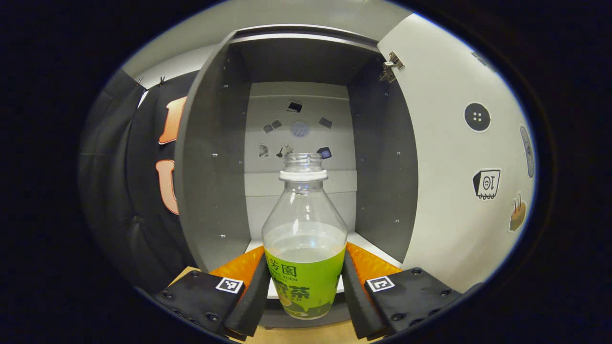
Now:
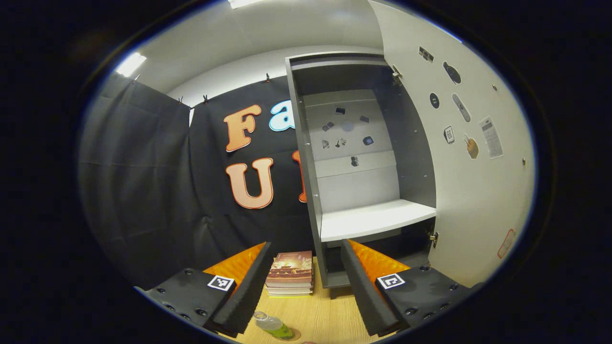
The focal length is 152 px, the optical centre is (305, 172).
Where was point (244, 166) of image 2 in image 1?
[172, 164]
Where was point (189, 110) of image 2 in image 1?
[142, 92]
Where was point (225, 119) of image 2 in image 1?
[168, 105]
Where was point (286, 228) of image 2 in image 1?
hidden
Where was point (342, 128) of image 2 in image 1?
[291, 131]
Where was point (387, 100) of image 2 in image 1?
[363, 101]
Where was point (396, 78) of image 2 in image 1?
[388, 70]
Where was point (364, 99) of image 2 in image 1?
[332, 97]
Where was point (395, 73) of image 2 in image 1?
[388, 63]
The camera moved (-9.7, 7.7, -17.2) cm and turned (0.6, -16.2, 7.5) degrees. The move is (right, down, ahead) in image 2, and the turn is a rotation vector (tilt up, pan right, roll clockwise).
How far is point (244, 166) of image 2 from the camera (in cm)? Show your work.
Match in image 1: (172, 164)
Lens distortion: too large to triangulate
Depth ≈ 82.9 cm
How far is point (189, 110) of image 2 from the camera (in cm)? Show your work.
Match in image 1: (142, 92)
Lens distortion: too large to triangulate
Depth ≈ 85.7 cm
